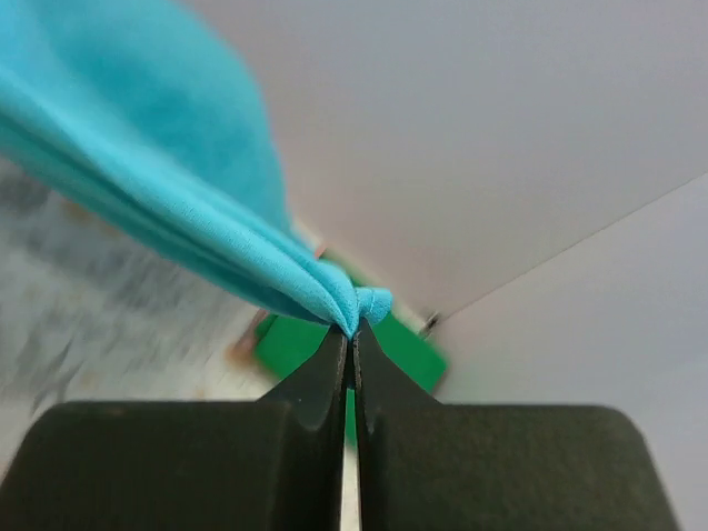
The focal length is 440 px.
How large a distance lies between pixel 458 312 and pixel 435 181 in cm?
26.0

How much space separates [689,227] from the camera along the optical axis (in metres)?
0.459

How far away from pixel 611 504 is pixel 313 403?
5.5 cm

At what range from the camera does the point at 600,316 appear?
486 millimetres

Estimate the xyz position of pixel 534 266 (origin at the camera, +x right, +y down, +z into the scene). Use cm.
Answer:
(26.9, 0.1, 65.0)

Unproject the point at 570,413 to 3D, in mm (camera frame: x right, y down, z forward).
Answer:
(17, 11, 33)

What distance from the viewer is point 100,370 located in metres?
0.458

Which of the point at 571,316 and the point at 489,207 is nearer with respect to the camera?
the point at 571,316

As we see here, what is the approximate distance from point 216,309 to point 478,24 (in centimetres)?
45.2

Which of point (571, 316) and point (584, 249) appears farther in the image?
point (584, 249)

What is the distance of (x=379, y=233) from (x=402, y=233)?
0.038m

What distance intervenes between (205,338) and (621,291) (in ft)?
1.608

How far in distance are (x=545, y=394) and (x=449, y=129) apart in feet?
1.100

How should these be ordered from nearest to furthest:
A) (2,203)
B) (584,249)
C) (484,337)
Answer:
1. (2,203)
2. (584,249)
3. (484,337)

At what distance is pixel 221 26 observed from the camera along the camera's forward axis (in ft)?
1.789

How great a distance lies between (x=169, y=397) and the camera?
1.580ft

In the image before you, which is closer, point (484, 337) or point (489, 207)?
point (489, 207)

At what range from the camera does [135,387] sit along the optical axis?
1.535 ft

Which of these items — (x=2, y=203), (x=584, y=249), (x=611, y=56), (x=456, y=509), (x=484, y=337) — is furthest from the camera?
(x=484, y=337)

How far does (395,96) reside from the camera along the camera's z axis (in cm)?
54.0

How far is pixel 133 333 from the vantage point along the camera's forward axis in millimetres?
494

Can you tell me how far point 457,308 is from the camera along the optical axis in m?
0.764

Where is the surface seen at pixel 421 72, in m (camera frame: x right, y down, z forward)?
(0.080, -0.226, 0.512)
